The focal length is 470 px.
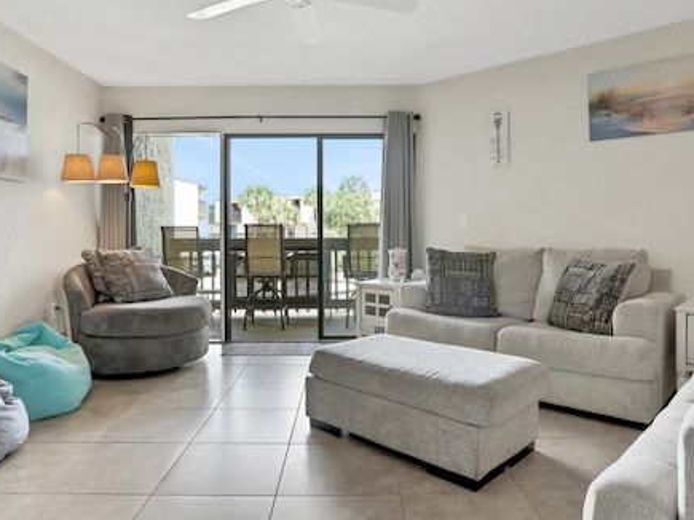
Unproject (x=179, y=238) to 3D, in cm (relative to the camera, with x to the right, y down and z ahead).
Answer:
(-184, -25, 521)

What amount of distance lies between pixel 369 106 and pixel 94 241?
3029 millimetres

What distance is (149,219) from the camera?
5.40 m

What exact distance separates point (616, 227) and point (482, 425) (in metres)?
2.32

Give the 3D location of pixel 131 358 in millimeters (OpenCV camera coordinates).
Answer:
(-1614, 730, 3622)

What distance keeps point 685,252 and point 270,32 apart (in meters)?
3.32

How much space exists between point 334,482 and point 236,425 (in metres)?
0.87

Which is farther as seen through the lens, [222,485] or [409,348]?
[409,348]

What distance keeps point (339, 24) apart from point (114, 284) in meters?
2.71

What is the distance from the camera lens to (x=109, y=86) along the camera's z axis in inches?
186

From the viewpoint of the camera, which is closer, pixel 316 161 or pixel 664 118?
pixel 664 118

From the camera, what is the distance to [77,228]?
4382mm

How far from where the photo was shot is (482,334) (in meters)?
3.15

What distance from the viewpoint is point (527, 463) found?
2250 mm

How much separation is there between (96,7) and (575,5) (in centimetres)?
305

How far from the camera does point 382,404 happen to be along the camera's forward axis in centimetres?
231

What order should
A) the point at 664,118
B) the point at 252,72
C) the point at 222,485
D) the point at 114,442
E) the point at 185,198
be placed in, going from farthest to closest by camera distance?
the point at 185,198
the point at 252,72
the point at 664,118
the point at 114,442
the point at 222,485

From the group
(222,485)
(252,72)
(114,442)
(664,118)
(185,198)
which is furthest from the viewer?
(185,198)

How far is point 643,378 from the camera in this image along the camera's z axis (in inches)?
101

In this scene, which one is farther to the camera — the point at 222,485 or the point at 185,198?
the point at 185,198

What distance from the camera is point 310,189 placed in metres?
4.80

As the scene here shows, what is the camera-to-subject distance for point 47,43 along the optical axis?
11.9 ft

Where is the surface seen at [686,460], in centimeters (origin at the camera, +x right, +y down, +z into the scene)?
(80, 47, 109)
